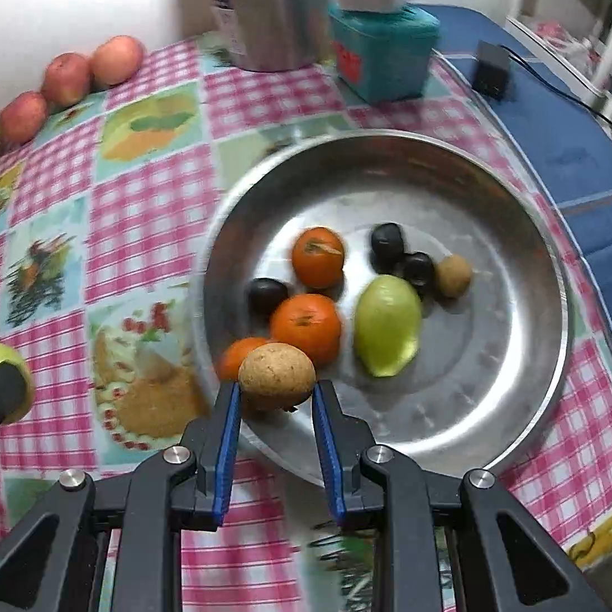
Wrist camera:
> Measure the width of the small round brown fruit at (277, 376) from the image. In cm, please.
2.7 cm wide.
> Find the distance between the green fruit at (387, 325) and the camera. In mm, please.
162 mm or so.
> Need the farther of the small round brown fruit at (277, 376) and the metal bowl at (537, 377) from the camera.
I'd go with the metal bowl.
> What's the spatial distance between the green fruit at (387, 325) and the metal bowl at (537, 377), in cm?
Just about 10.1 cm.
